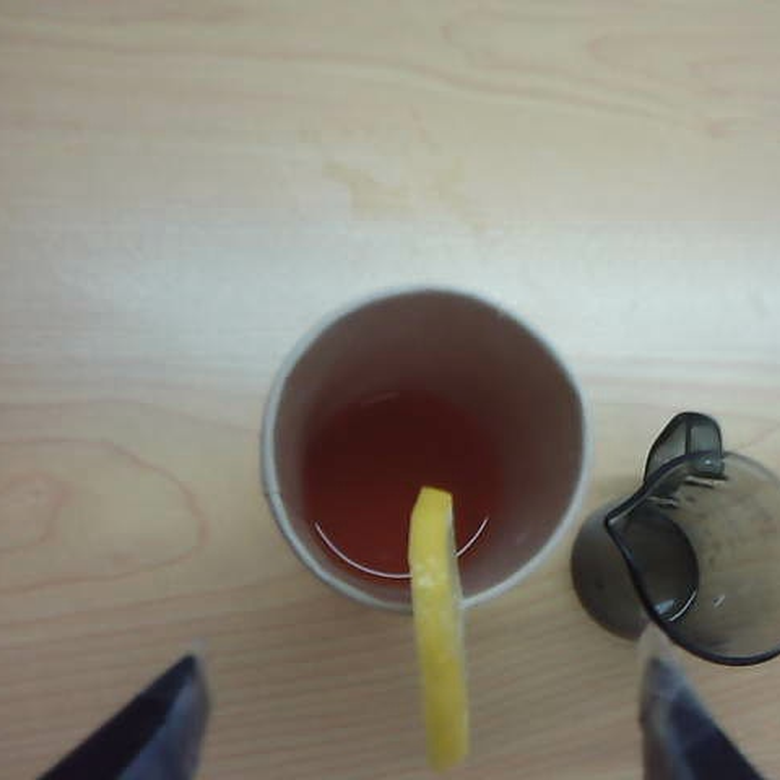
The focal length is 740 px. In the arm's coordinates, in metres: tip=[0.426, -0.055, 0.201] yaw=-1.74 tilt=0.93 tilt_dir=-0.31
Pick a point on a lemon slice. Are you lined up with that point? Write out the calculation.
Lemon slice: pixel (433, 540)
Going straight down, the gripper lands at: (369, 703)
Gap right in the picture ≈ 0.004 m
Gap up in the picture ≈ 0.026 m
Picture right, in the arm's axes = (cos(yaw), sin(yaw)) = (cos(-1.74), sin(-1.74)) = (-0.168, -0.986)
Picture up, in the arm's axes = (-sin(yaw), cos(yaw)) = (0.986, -0.168)
Move = gap right × picture right + gap up × picture up = 0.004 × (-0.168, -0.986) + 0.026 × (0.986, -0.168) = (0.025, -0.008) m
Goal = tip + move = (0.426, -0.055) + (0.025, -0.008) = (0.451, -0.063) m
Distance to move = √(0.025² + (-0.008)²) = 0.026 m
Lined up (within 0.02 m)? 0.026 ≥ 0.02, so no
